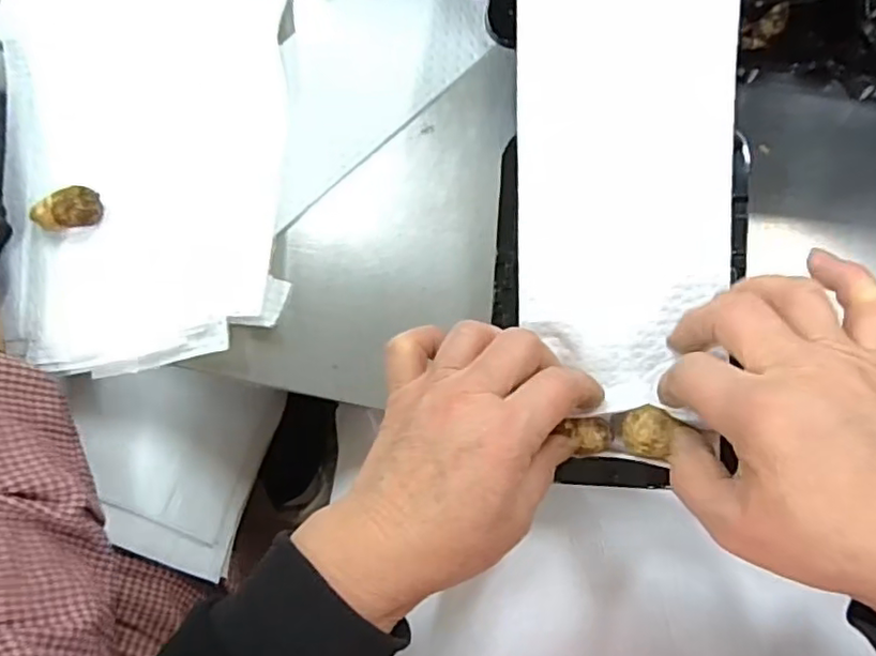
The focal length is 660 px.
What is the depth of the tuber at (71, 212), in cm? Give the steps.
Opposite edges: (28, 215), (103, 203)
Actual size ≈ 4.7 cm
Apparent size = √((103 - 28)² + (215 - 203)²) = 76 px
Distance = focal length · actual size / apparent size = 660 · 4.7 / 76 = 40.8 cm
